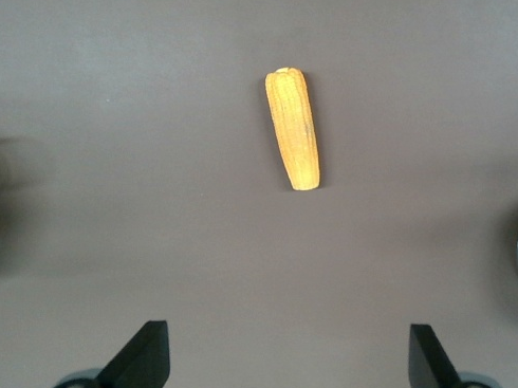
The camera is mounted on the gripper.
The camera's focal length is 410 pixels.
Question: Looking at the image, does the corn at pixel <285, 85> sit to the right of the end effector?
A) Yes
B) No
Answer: B) No

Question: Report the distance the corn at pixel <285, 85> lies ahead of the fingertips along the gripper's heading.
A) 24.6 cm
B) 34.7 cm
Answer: B) 34.7 cm

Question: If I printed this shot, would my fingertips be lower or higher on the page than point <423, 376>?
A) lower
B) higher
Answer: B) higher

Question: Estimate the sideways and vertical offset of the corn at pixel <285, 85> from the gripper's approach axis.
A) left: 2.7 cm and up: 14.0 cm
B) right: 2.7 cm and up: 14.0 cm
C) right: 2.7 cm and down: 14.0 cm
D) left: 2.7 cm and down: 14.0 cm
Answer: A) left: 2.7 cm and up: 14.0 cm

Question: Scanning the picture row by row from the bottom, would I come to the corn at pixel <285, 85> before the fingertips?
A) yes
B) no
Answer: B) no

